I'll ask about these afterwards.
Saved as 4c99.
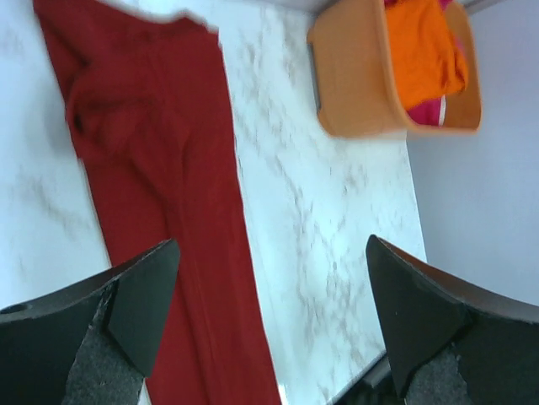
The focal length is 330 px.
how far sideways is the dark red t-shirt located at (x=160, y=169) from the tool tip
13.2 centimetres to the left

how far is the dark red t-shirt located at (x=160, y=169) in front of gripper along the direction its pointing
19.7 centimetres

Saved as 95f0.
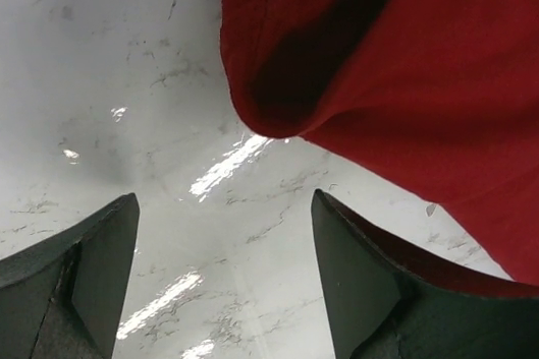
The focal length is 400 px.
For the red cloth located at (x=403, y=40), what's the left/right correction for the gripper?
6.0 centimetres to the right

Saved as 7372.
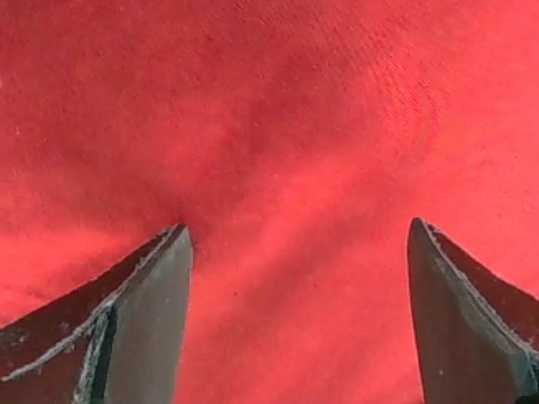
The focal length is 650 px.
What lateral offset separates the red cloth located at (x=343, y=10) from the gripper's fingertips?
1.1 centimetres to the right

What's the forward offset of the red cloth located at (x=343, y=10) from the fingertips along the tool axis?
3.5 centimetres

